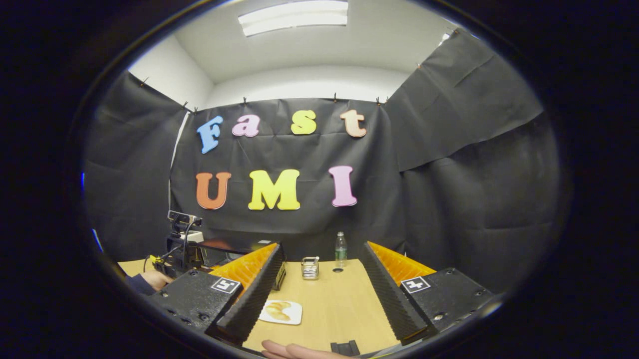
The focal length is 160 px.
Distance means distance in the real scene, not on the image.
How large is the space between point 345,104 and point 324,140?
20.26 inches

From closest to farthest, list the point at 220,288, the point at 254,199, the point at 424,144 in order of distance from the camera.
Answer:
the point at 220,288 < the point at 424,144 < the point at 254,199

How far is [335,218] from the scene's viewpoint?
1045mm

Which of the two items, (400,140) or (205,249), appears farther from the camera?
(400,140)

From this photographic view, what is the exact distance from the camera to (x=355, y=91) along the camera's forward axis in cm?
150.5

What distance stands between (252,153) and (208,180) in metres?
0.435

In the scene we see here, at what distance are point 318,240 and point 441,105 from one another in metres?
1.234

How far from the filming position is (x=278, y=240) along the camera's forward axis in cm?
97.9

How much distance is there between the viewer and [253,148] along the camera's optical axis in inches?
44.41

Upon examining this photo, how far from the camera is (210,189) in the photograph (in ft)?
3.318

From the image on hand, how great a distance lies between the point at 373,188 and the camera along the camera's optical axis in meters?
1.097

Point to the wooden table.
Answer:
[339,309]

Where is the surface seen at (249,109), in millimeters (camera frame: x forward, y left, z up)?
(1234, 660, 768)

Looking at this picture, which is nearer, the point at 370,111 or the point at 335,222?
the point at 335,222

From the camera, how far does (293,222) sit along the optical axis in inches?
40.25

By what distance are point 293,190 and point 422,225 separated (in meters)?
0.890

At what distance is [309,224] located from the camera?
102.4 cm

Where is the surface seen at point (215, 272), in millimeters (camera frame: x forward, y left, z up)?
(77, 73, -71)
